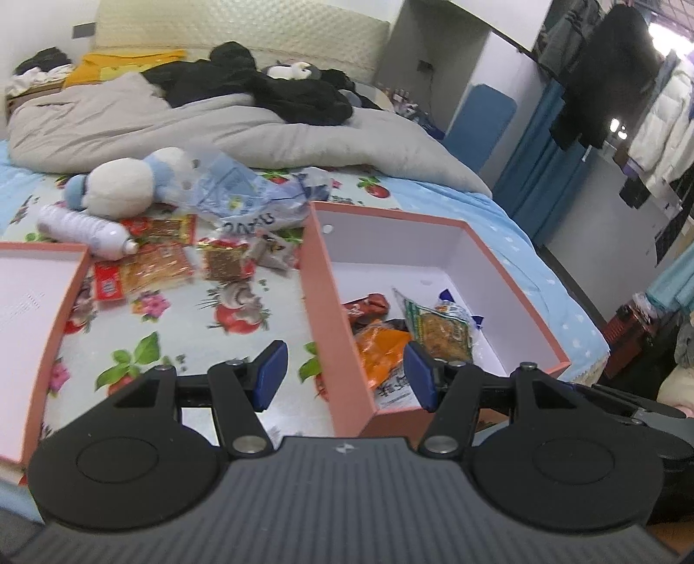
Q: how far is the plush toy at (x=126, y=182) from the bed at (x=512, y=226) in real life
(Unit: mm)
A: About 1036 millimeters apart.
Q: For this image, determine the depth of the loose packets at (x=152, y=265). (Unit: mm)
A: The depth is 430 millimeters.
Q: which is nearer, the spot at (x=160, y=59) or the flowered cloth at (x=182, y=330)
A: The flowered cloth at (x=182, y=330), by the look of it.
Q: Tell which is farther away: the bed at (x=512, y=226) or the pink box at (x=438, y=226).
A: The farther one is the bed.
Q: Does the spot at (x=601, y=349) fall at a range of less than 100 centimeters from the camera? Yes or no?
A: yes
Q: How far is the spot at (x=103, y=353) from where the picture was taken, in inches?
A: I'd say 12.2 inches.
